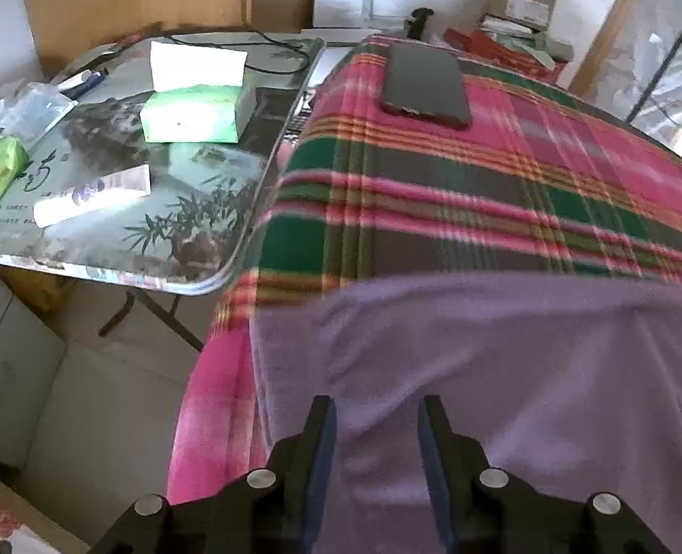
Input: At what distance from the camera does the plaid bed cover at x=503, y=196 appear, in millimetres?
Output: Estimated at 250 millimetres.
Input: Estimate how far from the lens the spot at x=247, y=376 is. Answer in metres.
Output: I'd say 0.167 metres.
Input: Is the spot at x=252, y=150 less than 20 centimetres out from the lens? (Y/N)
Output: N.
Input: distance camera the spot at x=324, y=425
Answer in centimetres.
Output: The camera is 10.0 centimetres from the spot at x=324, y=425.
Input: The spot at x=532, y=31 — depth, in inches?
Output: It's about 33.4 inches away.
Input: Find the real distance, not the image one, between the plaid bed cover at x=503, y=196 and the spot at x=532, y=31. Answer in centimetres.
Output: Close to 101.4 centimetres.
